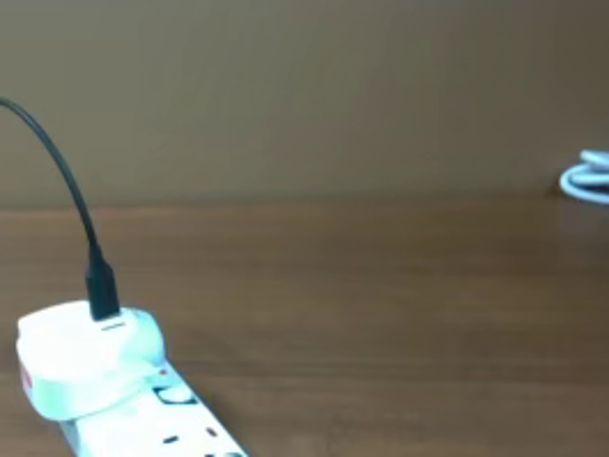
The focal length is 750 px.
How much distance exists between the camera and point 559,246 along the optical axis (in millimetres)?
595

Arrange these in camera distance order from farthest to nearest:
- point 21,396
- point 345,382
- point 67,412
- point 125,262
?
point 125,262
point 345,382
point 21,396
point 67,412

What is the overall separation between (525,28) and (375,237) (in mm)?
204

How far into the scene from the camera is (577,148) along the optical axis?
2.268 ft

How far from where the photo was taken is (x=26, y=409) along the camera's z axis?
38.0 centimetres

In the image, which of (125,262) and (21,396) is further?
(125,262)

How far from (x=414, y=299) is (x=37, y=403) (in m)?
0.264

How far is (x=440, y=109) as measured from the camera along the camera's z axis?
2.143ft

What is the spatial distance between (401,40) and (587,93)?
0.531 feet

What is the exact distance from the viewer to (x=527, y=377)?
44.5 cm

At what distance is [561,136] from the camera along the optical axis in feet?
2.241

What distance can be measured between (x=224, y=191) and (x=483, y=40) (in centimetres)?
23.8

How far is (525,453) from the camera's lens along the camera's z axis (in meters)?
0.388

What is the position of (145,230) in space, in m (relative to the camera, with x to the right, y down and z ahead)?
(-0.128, 0.002, 0.588)

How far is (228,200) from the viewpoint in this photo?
2.138 feet

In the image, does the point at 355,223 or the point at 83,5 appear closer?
the point at 83,5

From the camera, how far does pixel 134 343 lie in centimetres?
35.2

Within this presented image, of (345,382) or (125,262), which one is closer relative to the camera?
(345,382)

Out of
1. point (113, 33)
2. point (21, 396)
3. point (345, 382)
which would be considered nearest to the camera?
point (21, 396)

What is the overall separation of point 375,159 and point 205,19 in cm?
18.8

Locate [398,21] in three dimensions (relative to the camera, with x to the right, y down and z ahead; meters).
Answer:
(0.069, -0.162, 0.615)

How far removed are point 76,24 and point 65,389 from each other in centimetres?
34.1

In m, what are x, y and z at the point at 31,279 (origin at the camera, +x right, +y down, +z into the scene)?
(-0.195, 0.036, 0.507)
